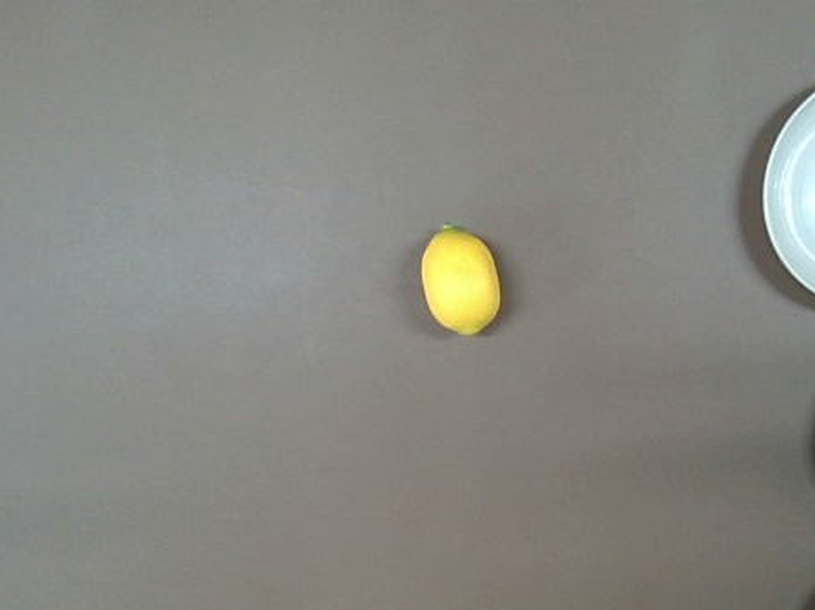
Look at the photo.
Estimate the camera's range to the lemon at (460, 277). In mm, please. 557 millimeters.
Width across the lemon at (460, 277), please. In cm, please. 6.0 centimeters.
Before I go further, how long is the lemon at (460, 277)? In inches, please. 3.4 inches.
